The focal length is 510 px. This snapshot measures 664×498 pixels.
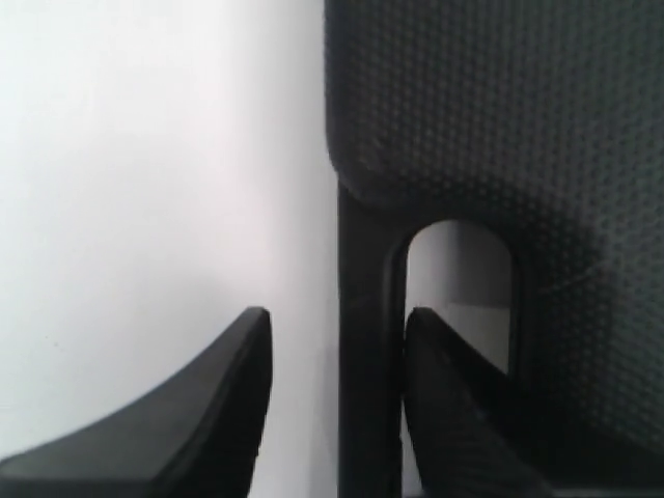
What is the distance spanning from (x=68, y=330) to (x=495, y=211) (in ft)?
0.51

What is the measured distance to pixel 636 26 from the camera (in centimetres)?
7.5

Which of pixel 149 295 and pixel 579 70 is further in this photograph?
pixel 149 295

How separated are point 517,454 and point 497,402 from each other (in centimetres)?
1.7

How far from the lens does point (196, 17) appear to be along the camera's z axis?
15.1 centimetres

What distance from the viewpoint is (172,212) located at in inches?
6.43

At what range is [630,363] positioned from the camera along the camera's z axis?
8.3 centimetres

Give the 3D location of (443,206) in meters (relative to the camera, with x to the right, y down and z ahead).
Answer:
(0.020, -0.004, 0.090)

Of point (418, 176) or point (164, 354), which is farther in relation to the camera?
point (164, 354)

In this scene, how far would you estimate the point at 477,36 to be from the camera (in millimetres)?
81

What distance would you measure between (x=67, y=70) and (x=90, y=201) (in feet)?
0.14

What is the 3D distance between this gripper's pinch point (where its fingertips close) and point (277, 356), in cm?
4.4

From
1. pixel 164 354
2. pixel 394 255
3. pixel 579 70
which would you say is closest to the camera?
pixel 579 70

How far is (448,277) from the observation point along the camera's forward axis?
0.14m

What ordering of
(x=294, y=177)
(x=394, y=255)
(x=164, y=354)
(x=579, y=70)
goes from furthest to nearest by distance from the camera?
(x=164, y=354) → (x=294, y=177) → (x=394, y=255) → (x=579, y=70)

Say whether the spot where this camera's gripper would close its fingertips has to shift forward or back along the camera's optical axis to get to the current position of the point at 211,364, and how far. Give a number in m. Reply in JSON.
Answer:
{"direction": "back", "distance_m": 0.033}

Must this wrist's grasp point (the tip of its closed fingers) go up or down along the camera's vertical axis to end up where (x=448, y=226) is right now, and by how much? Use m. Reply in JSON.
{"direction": "up", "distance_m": 0.034}

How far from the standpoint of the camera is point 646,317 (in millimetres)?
81

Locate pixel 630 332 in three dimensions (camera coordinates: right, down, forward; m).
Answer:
(0.048, 0.017, 0.082)

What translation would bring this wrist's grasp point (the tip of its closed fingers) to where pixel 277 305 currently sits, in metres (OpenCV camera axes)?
(-0.018, -0.010, 0.037)

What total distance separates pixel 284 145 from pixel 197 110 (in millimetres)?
30

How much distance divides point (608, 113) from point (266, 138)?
9.5cm

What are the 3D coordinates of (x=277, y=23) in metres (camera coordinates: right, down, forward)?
(-0.015, -0.058, 0.145)

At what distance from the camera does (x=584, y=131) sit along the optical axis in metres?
0.08

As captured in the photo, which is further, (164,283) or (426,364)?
(164,283)

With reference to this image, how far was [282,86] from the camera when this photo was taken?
0.483ft

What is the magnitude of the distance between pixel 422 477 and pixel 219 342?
4.8 cm
